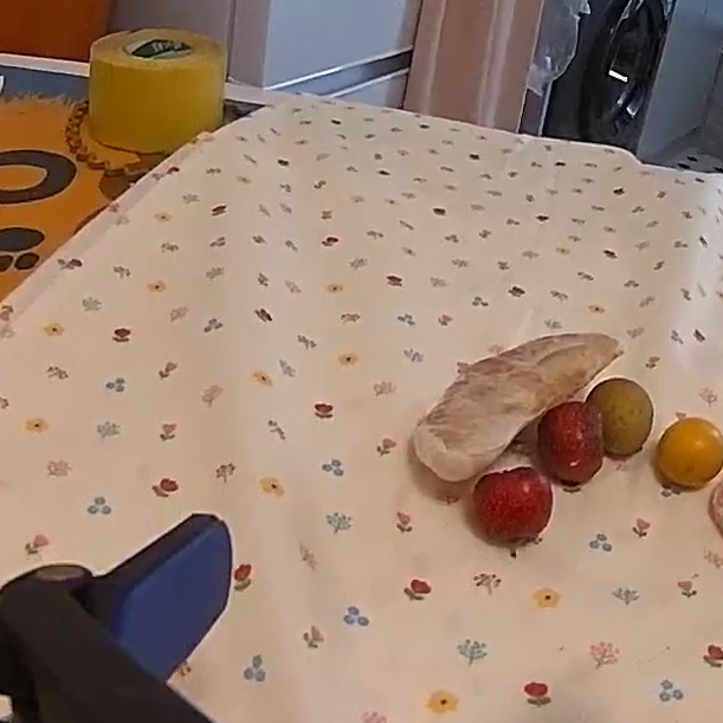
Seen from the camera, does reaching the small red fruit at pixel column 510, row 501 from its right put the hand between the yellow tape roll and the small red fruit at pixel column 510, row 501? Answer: no
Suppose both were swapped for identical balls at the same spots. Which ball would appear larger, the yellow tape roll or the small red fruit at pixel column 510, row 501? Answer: the small red fruit
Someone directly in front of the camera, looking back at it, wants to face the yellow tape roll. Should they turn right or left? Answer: right
